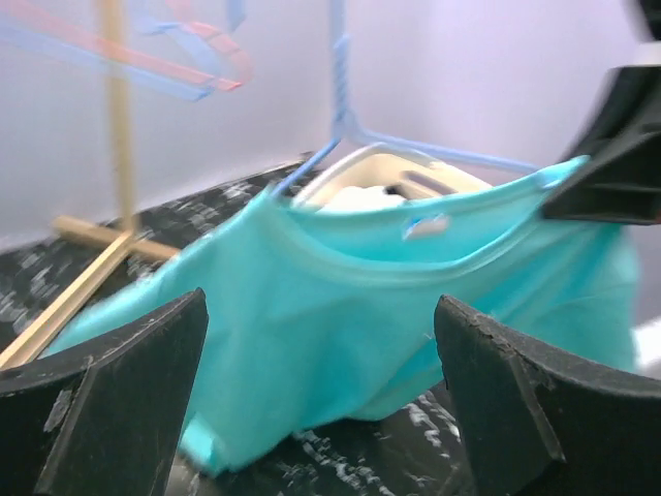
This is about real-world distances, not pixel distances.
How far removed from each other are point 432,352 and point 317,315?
13.1 cm

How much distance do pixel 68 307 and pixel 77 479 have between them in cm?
58.9

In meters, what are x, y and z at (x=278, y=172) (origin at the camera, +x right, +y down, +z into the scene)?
(-0.113, -0.199, 1.023)

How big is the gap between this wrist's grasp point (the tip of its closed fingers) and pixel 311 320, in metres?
0.15

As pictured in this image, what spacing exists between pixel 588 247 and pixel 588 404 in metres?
0.28

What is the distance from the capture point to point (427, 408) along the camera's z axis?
594mm

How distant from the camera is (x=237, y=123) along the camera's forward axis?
90.1cm

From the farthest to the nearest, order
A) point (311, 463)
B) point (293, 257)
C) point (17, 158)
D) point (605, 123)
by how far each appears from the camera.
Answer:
point (17, 158) → point (311, 463) → point (605, 123) → point (293, 257)

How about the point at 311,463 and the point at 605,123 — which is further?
the point at 311,463

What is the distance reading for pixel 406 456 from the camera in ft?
1.74

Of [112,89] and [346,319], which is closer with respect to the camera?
[346,319]

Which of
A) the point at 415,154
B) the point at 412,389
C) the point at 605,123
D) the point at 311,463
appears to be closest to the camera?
the point at 605,123

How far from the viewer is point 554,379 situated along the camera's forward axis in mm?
73

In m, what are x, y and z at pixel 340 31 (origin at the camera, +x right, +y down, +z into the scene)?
(0.039, -0.503, 0.922)

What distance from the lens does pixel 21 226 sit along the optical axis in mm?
663

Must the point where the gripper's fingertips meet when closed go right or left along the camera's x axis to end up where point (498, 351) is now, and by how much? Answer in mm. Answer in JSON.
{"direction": "right", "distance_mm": 42}

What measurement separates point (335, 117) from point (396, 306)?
82.8 centimetres

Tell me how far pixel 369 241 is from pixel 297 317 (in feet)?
0.25

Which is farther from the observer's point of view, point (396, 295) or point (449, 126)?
point (449, 126)

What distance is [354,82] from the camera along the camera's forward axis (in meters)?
0.96

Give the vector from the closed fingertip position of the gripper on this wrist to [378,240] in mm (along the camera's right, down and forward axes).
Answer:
(38, -26, 117)

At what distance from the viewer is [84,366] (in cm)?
8.1

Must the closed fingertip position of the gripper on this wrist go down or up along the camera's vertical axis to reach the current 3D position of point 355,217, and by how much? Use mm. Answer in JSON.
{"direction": "up", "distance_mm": 40}

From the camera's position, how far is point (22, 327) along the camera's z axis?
54.8 centimetres

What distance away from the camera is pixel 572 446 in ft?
0.21

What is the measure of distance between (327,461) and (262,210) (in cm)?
39.5

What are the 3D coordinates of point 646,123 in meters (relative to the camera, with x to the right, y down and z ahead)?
(0.204, -0.080, 0.253)
